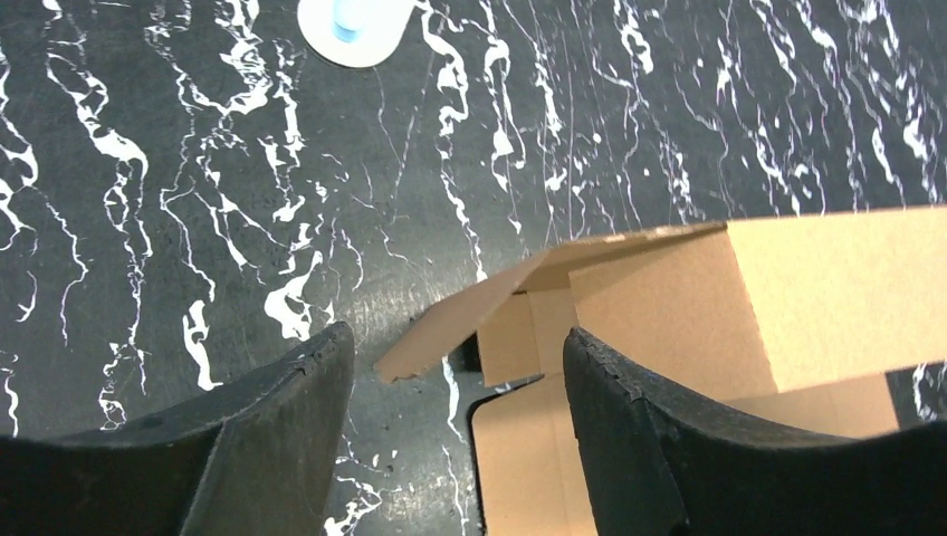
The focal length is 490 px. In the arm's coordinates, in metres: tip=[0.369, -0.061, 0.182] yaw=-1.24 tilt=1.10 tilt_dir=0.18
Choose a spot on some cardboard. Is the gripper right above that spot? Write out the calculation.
Cardboard: pixel (771, 307)
Spot straight below the gripper: (390, 350)
Error right in the image ≈ 0.103 m
Error up in the image ≈ 0.008 m
Image right, in the arm's axes = (cos(yaw), sin(yaw)) = (cos(-1.24), sin(-1.24)) = (0.325, -0.946)
Image up, in the arm's axes = (-sin(yaw), cos(yaw)) = (0.946, 0.325)
Move = error right × image right + error up × image up = 0.103 × (0.325, -0.946) + 0.008 × (0.946, 0.325) = (0.041, -0.095) m
New position = tip + move = (0.369, -0.061) + (0.041, -0.095) = (0.410, -0.156) m
Distance to move = √(0.041² + (-0.095)²) = 0.103 m
Lined up (within 0.02 m)? 0.103 ≥ 0.02, so no
